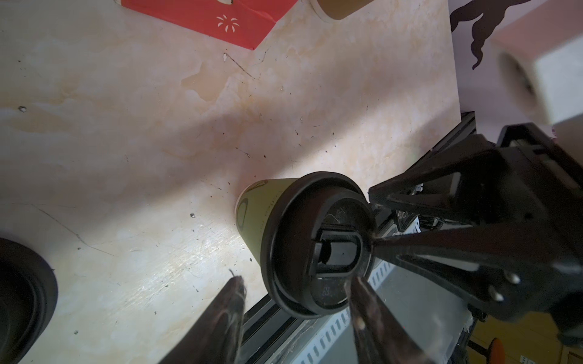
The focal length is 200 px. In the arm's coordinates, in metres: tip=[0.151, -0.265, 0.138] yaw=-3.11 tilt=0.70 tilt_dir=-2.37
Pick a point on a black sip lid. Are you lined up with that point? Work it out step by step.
Black sip lid: pixel (315, 248)
Going straight down, the gripper lands at: (272, 271)
Offset right in the image ≈ 0.015 m
Offset up in the image ≈ 0.015 m
Image right, in the arm's axes = (cos(yaw), sin(yaw)) = (cos(-3.11), sin(-3.11)) = (-1.000, -0.032)
Image up, in the arm's axes = (-sin(yaw), cos(yaw)) = (0.032, -1.000)
Move = offset right * image right + offset up * image up = 0.015 * (-1.000, -0.032) + 0.015 * (0.032, -1.000) = (-0.015, -0.015) m
Target = tip + move = (0.151, -0.265) + (-0.015, -0.015) = (0.136, -0.280) m
Distance to move = sqrt((-0.015)^2 + (-0.015)^2) = 0.021 m
Lined up (within 0.02 m)? 0.021 >= 0.02, so no
